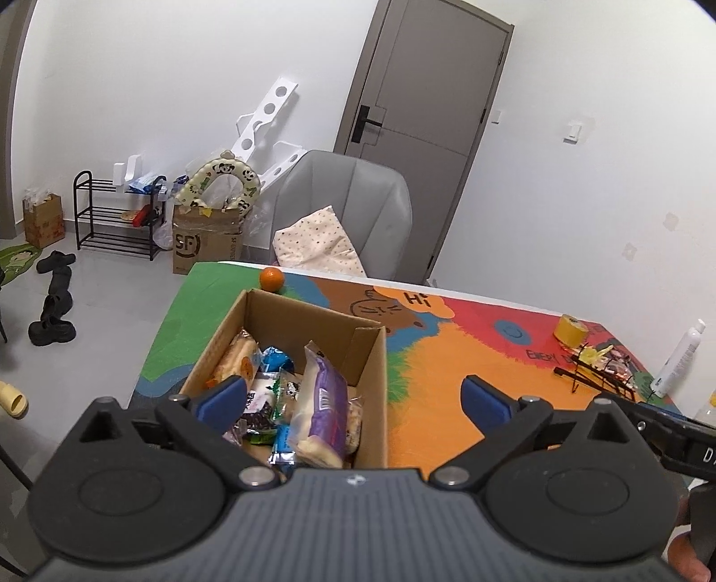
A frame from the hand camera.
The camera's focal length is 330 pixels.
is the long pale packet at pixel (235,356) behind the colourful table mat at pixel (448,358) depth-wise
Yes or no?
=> no
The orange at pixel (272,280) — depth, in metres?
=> 0.536 metres.
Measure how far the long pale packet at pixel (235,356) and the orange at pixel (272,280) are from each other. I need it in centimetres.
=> Approximately 25.8 centimetres.
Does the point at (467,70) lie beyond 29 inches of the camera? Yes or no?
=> yes
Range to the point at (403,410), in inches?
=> Close to 15.7 inches.
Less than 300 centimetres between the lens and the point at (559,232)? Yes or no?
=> yes
